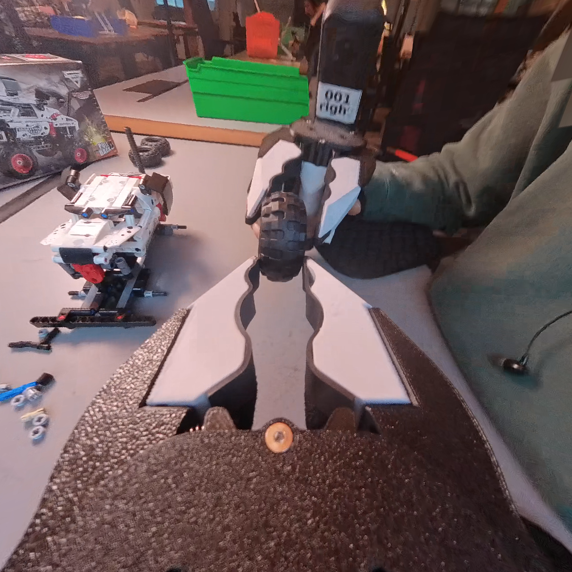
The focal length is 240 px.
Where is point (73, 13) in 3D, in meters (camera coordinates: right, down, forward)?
(-1.847, -2.367, 2.085)

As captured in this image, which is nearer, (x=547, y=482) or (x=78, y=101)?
(x=547, y=482)

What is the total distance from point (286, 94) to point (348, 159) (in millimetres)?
522

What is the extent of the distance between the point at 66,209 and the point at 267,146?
19.0 centimetres

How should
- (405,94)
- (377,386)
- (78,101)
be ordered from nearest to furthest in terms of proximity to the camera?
1. (377,386)
2. (78,101)
3. (405,94)

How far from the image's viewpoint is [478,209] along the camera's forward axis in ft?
1.103

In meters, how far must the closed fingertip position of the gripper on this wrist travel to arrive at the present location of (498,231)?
0.228

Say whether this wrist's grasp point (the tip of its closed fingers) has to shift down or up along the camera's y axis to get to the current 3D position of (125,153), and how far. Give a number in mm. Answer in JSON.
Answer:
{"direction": "up", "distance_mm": 264}

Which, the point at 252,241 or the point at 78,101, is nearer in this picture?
the point at 252,241

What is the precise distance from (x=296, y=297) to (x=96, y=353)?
0.645 feet

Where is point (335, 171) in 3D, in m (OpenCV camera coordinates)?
(0.039, -0.091, 0.191)

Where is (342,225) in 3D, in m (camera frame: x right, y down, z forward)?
(0.083, -0.089, 0.354)

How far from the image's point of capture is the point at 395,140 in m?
1.359

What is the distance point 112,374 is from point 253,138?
58.0 cm

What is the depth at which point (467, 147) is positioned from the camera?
1.083 feet

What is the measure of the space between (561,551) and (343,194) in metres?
0.250

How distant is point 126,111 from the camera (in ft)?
1.928

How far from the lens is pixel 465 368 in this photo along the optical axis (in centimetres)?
22.3

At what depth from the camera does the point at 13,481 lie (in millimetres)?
153

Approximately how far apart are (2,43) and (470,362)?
2.978 ft

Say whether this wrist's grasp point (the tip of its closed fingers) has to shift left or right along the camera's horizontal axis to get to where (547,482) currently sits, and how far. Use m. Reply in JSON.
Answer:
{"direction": "right", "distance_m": 0.177}

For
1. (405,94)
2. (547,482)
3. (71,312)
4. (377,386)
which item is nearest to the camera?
(377,386)

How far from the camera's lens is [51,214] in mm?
344

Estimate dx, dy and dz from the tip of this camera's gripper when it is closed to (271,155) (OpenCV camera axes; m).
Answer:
(-0.012, -0.090, 0.040)

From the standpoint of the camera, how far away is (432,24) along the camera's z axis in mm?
1080

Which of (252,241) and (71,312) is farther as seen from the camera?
(252,241)

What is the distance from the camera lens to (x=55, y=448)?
16.5cm
